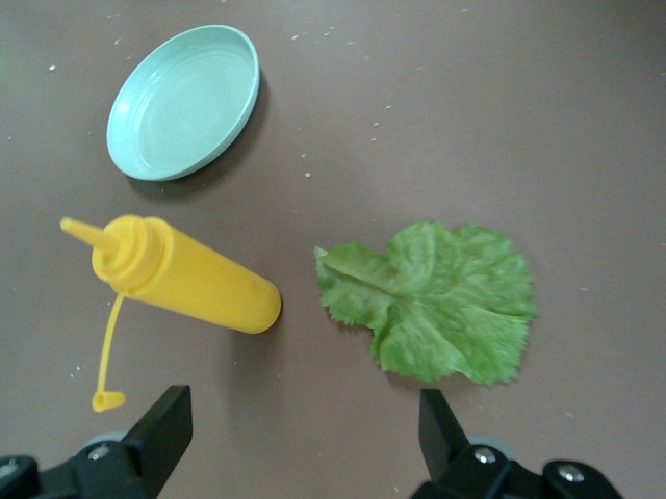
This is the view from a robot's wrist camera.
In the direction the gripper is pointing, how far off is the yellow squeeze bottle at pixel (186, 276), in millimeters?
78 millimeters
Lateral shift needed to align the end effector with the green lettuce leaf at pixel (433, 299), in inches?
right by 3.2 inches
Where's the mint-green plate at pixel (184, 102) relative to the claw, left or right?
left
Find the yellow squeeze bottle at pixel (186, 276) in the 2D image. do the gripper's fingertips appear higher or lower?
lower
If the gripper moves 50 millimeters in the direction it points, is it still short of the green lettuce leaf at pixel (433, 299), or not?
yes
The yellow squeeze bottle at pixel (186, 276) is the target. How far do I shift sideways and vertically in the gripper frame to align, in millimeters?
left by 76 millimeters, up by 36 millimeters
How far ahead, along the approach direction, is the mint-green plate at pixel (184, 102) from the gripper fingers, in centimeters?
32.6 centimeters
